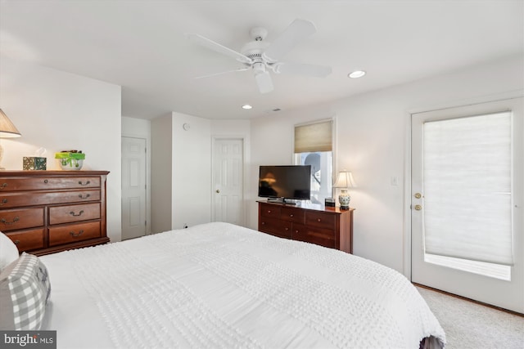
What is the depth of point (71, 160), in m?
2.238
